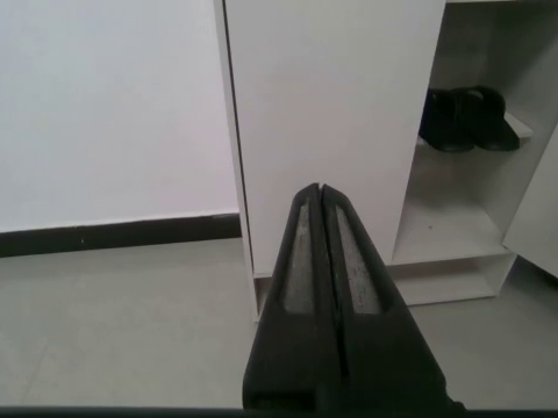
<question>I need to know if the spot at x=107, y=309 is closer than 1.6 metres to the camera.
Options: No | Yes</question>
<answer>Yes</answer>
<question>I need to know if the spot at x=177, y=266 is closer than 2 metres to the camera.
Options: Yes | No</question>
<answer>Yes</answer>
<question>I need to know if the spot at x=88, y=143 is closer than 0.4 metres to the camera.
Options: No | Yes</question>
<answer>No</answer>
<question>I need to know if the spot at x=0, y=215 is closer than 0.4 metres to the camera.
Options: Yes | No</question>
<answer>No</answer>
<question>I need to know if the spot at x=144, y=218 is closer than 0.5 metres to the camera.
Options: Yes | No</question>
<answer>No</answer>
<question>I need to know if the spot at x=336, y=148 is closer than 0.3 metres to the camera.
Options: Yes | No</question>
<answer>No</answer>
